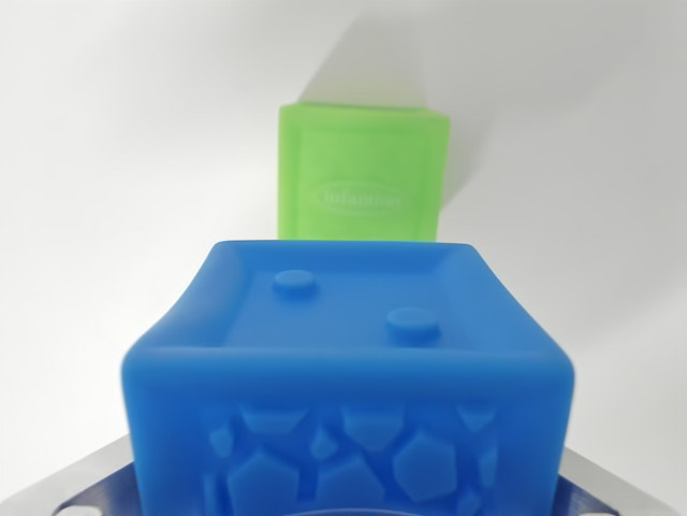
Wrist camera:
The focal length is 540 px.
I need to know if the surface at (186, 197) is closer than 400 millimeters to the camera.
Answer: Yes.
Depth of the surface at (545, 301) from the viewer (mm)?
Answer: Roughly 241 millimeters from the viewpoint.
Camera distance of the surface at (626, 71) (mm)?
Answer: About 212 millimeters.
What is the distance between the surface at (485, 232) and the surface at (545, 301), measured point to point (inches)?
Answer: Estimated: 1.7 inches.
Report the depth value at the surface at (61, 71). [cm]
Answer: Somewhere near 21.3 centimeters.
